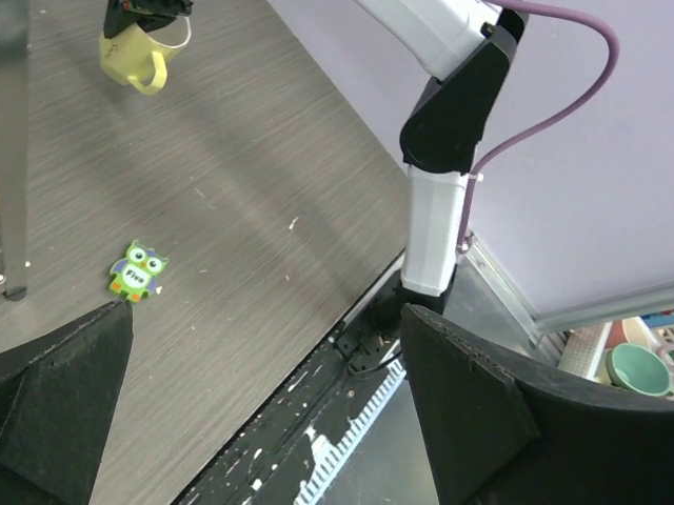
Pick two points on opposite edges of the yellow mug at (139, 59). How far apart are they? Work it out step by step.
True span ~ 9.9 cm
Edge pixels: (101, 66), (178, 53)
Span in pixels = sqrt((178 - 101)**2 + (66 - 53)**2) = 78 px
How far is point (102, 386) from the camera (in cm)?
12.4
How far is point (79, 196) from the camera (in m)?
0.558
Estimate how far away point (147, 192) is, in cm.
60.3
